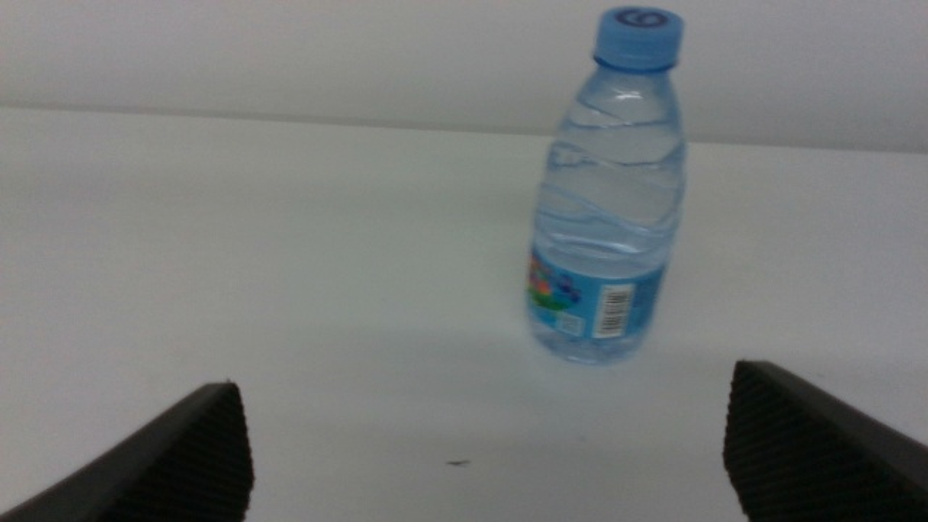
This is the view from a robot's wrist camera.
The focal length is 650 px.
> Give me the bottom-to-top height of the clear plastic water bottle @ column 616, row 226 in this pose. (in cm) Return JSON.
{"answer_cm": 17.2}
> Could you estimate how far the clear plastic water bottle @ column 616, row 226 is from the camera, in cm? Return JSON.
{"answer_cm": 28.0}
